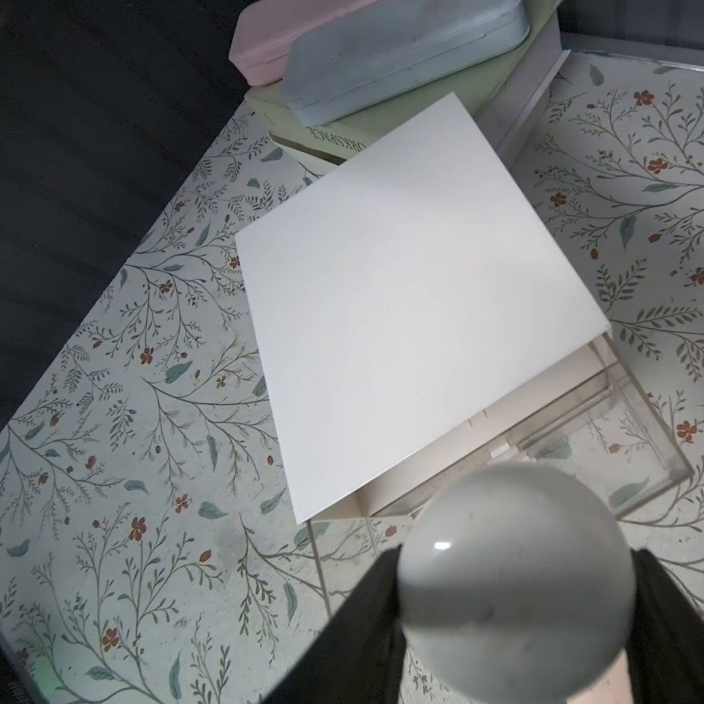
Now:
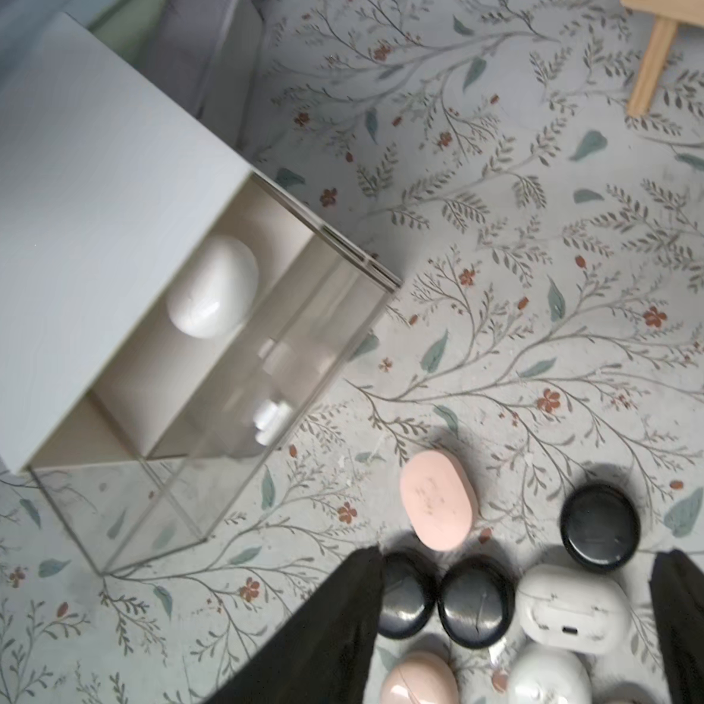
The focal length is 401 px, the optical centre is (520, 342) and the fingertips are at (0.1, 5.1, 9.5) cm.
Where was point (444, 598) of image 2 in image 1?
out of view
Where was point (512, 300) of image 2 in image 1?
out of view
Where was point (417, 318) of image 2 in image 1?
[619, 448]
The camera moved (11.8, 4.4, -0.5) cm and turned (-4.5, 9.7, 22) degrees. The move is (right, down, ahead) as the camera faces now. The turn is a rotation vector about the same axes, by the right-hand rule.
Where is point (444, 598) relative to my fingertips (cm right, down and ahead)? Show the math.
Same point in image 1: out of view, so can't triangulate
Depth ~ 24.8 cm
Right of the camera ~ -4.7 cm
Down from the camera ~ 14.8 cm
From the fingertips = (right, down, depth) - fingertips = (-4.7, 14.8, 24.8) - (0.1, 5.1, 9.5) = (-4.8, 9.7, 15.3) cm
Would the fingertips close on that exact spot? no
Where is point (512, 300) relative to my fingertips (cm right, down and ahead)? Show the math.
Same point in image 1: out of view, so can't triangulate
Depth ~ 29.7 cm
Right of the camera ~ -0.6 cm
Down from the camera ~ -2.9 cm
From the fingertips = (right, down, depth) - fingertips = (-0.6, -2.9, 29.7) - (0.1, 5.1, 9.5) = (-0.7, -8.0, 20.2) cm
Would the fingertips close on that exact spot? no
